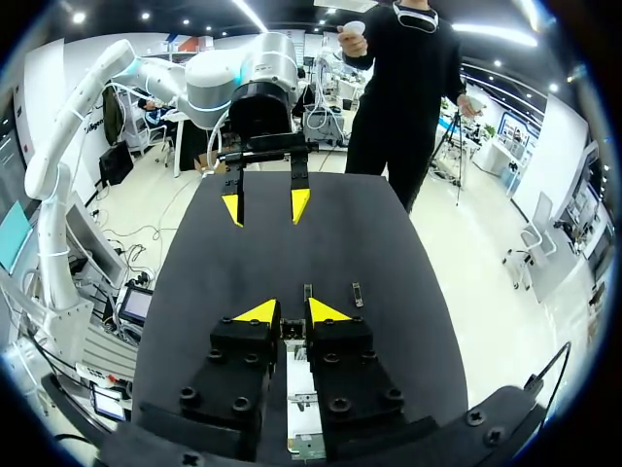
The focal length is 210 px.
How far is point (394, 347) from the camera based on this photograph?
12.24 inches

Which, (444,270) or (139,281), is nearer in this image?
(139,281)

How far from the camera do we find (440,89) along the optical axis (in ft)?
1.772

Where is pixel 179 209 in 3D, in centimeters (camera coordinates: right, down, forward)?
(-114.0, -17.1, 170.8)

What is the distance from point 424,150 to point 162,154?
337.8cm

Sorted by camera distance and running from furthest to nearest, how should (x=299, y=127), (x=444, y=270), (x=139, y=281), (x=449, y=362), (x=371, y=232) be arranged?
(x=299, y=127) → (x=444, y=270) → (x=139, y=281) → (x=371, y=232) → (x=449, y=362)

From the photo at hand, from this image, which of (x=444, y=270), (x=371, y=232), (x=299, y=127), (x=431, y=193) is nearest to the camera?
(x=371, y=232)

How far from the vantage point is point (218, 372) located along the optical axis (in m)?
0.062

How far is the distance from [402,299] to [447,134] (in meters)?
2.200

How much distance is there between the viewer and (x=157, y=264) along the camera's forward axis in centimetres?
127.5

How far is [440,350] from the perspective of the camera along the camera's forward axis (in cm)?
29.0

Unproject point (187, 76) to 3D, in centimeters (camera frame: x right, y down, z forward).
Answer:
(-19.5, -26.2, 24.2)

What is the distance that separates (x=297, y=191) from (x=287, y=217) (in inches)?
12.43

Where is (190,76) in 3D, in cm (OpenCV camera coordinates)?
(-18.7, -25.8, 24.1)

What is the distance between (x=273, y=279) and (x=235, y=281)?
0.081 metres

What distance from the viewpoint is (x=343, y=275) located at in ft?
1.402

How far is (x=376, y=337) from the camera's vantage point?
1.082ft

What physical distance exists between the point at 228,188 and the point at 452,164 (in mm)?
3769

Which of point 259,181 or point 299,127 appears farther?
point 299,127

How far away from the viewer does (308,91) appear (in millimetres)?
2360

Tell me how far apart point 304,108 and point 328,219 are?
2311 millimetres

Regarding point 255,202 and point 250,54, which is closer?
point 250,54

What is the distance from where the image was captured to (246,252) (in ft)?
1.517
